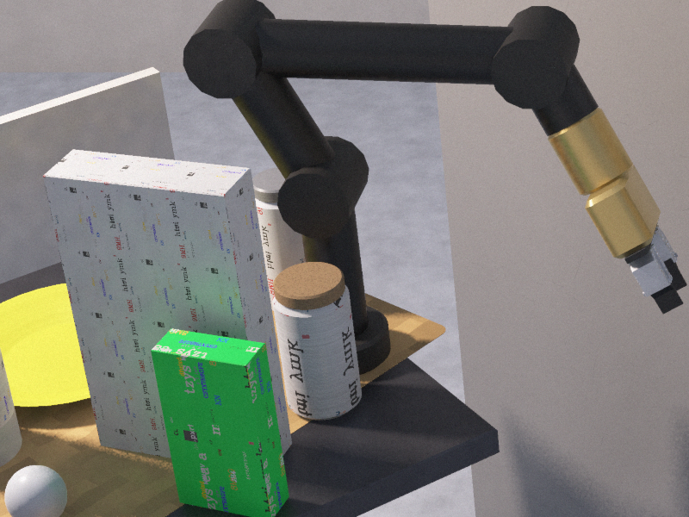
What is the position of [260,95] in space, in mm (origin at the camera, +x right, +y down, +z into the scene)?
(-79, -153, 1744)

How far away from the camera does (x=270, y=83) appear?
1.745 m

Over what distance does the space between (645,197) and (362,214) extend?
203.7 cm

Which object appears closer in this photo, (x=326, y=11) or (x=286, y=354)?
(x=286, y=354)

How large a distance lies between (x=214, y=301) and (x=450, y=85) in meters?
0.734

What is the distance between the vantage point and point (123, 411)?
69.77 inches

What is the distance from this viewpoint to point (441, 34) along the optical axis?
173.0 centimetres

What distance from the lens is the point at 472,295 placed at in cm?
243.9

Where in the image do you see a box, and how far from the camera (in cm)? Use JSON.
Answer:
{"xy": [220, 422], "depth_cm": 164.1}

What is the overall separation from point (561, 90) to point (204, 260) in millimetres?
369

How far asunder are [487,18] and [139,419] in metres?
0.687

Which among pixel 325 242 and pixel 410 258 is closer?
pixel 325 242

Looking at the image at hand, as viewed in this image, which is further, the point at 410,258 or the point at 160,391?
the point at 410,258

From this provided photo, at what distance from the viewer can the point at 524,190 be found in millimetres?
2223

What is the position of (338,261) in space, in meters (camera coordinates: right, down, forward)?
(-0.005, 0.003, 1.819)

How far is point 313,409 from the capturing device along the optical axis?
1795 millimetres

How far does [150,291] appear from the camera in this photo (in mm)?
1680

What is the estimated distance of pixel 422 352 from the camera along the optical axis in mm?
3325
